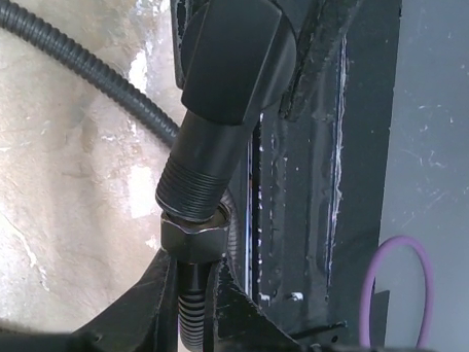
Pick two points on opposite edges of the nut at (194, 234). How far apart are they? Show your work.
True span: about 2.1 cm
Endpoints: (161, 234), (227, 234)
Apparent span = 227 - 161 = 66 px
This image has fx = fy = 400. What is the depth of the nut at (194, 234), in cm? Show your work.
Distance = focal length * true span / apparent span = 400 * 2.1 / 66 = 12.7 cm
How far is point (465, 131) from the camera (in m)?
0.335
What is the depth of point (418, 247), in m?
0.340
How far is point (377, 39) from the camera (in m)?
0.278
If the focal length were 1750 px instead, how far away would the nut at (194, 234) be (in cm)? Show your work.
Distance = focal length * true span / apparent span = 1750 * 2.1 / 66 = 55.7 cm
